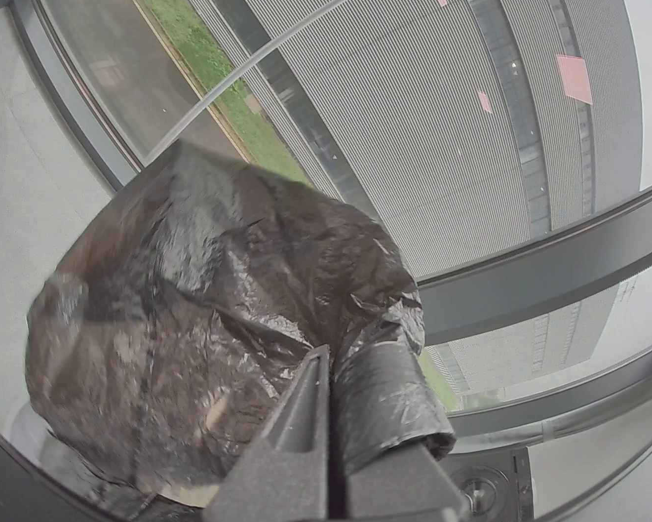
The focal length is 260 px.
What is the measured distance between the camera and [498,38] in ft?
1.067

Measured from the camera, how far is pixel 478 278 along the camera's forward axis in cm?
59.7

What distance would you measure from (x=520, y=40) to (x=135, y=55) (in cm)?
99.9

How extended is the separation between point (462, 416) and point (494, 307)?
1.406m

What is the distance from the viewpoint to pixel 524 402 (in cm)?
130.1

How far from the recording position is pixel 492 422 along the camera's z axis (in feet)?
4.550

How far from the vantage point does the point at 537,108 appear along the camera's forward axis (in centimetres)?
38.8

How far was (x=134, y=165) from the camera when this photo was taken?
558 millimetres

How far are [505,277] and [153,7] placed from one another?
1162mm

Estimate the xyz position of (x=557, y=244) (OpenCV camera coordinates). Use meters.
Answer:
(0.579, -0.019, 0.507)

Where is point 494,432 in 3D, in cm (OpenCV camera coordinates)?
(113.3, 123.2, 143.4)

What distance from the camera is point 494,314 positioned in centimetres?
52.1

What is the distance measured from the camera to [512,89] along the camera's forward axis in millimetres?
379

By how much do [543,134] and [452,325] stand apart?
1.613 ft

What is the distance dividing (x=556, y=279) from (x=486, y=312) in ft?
0.602

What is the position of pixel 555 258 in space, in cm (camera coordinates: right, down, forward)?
(55.5, 1.4, 49.6)

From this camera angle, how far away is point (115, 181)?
1.694 feet
